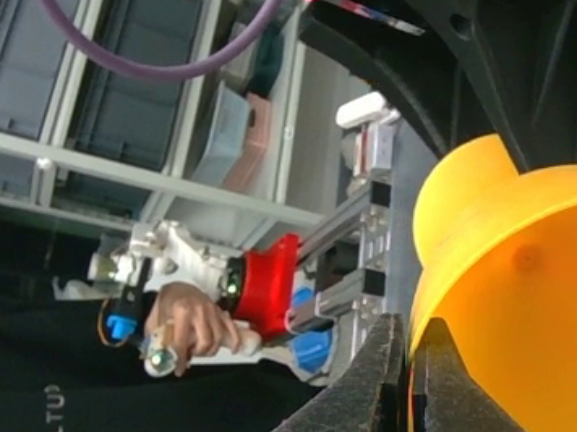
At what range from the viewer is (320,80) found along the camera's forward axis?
2.448 metres

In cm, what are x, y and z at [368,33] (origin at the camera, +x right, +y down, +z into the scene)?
(3.1, -7.0, 27.3)

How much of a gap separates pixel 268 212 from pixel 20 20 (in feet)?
2.781

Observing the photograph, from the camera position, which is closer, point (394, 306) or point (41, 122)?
point (394, 306)

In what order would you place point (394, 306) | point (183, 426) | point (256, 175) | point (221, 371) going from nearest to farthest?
1. point (394, 306)
2. point (183, 426)
3. point (221, 371)
4. point (256, 175)

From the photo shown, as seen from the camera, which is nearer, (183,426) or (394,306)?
(394,306)

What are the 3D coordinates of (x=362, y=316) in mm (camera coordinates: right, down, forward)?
(93, 124, 870)

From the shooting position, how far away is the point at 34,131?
206.6cm

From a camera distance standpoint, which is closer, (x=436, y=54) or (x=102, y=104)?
(x=436, y=54)

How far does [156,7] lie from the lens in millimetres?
2286

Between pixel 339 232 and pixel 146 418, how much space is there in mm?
421

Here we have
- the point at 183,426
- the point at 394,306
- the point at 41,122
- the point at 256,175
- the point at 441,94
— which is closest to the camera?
the point at 441,94

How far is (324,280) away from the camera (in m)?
0.986

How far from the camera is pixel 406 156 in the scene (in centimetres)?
85.7

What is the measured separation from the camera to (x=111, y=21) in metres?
2.222

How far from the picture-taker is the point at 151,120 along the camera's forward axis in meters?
2.165

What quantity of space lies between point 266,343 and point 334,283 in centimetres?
27.5

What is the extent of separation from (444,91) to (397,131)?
632 mm

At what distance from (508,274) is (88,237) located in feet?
9.374

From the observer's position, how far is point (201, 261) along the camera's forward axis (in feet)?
3.669

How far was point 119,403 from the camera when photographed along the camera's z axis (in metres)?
1.111

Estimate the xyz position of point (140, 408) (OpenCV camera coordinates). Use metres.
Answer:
(-0.215, 0.290, 1.116)

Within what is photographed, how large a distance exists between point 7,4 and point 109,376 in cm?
137.4
